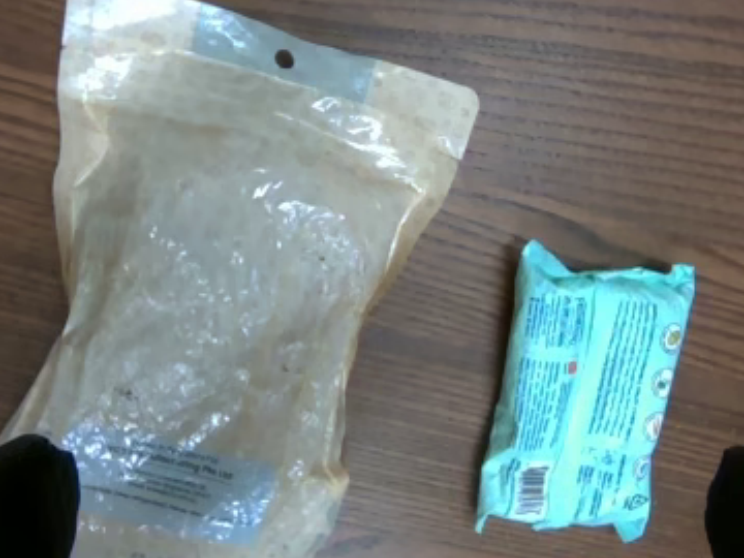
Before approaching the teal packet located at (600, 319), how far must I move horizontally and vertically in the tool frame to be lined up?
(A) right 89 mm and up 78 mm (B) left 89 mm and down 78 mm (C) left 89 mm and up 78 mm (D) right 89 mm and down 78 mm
D
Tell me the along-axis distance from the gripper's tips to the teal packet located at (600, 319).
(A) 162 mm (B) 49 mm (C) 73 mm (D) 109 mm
A
